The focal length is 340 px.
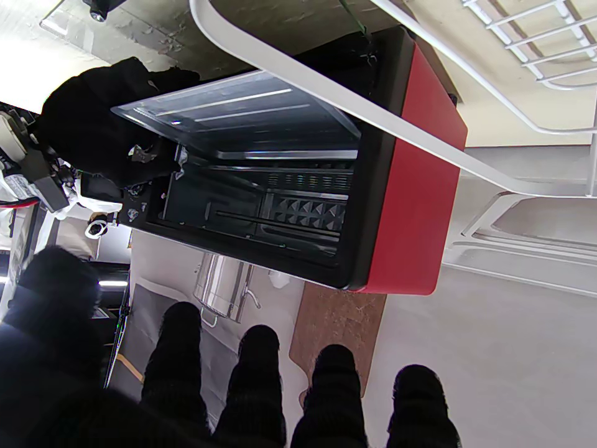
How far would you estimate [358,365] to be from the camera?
525 mm

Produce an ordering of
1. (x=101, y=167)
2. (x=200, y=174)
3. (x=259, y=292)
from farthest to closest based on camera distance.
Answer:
(x=259, y=292) → (x=200, y=174) → (x=101, y=167)

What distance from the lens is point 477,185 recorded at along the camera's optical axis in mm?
489

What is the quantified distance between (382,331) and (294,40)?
0.416 metres

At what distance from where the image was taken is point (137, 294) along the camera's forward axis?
1.023m

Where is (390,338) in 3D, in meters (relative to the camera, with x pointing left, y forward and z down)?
(-0.135, 0.518, 0.170)

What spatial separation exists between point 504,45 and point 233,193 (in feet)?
1.043

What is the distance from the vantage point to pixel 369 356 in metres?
0.523

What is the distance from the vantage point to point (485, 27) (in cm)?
23.1

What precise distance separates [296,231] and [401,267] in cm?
19.8

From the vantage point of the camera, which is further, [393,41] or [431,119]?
[431,119]

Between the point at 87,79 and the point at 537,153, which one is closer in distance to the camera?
the point at 87,79

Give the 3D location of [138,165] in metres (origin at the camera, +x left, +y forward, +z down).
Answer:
(0.174, 0.355, -0.064)

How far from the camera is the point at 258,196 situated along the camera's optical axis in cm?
48.8

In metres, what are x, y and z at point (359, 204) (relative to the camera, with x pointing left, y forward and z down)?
(-0.037, 0.216, -0.012)

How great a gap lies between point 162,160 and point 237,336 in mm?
443

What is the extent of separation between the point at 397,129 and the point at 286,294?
1.563 feet

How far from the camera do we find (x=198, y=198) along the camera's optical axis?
0.409m

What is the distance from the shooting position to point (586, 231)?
41.2 cm

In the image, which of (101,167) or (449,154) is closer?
(449,154)

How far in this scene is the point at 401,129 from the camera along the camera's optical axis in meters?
0.194

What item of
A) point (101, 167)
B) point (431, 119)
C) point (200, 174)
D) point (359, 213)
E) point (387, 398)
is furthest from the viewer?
point (387, 398)

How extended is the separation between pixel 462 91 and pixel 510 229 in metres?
0.213
